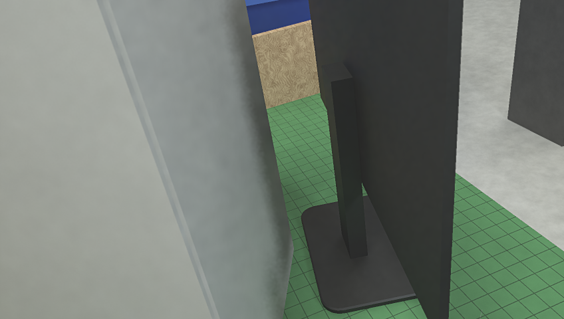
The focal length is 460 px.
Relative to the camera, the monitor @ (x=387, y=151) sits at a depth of 16.7 inches.
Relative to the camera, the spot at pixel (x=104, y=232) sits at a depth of 12.6 inches.
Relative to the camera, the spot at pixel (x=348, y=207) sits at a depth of 23.4 inches.
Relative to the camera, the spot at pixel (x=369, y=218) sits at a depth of 27.9 inches.
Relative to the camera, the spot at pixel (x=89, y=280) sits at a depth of 13.8 inches.
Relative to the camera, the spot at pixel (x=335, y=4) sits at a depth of 20.8 inches.
